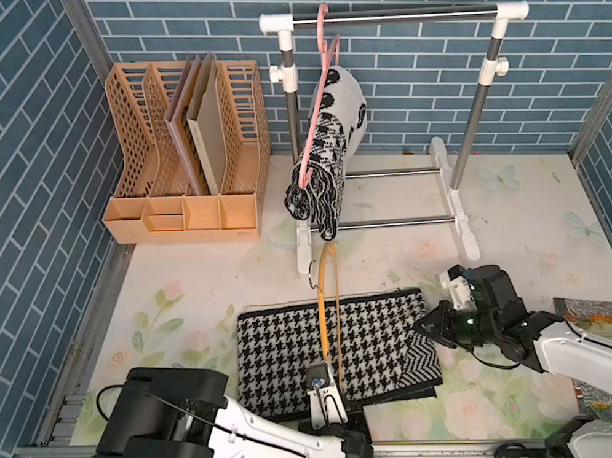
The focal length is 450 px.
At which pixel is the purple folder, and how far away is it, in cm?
(187, 73), 95.9 cm
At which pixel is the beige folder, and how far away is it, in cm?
(207, 131), 89.2 cm
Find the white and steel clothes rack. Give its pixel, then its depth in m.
(286, 78), 0.798 m
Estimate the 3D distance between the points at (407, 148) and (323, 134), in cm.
50.4
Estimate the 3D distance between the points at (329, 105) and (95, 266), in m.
0.653
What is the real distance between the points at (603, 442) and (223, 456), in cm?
49.0
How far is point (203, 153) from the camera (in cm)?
92.9
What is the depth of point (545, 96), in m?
1.136
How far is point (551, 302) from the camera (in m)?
0.958
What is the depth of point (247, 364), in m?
0.850
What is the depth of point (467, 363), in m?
0.877
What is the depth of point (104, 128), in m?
1.060
